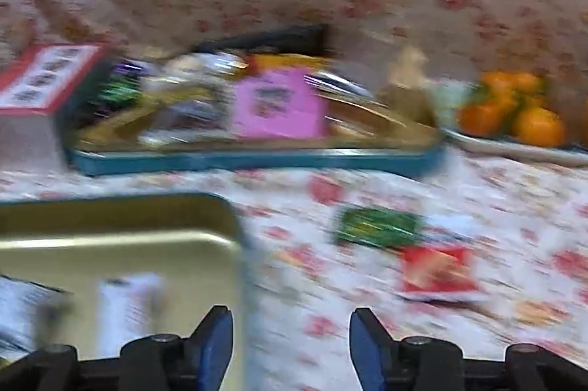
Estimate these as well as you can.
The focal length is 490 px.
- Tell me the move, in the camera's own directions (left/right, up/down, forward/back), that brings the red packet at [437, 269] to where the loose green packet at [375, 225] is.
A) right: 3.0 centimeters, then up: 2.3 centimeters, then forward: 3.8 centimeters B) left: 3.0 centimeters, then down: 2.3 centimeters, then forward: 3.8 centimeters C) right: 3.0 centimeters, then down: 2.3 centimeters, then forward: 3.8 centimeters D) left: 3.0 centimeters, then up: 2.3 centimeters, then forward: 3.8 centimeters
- D
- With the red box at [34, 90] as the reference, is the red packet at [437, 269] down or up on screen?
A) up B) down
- B
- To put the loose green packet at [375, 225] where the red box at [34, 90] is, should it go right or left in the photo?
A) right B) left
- B
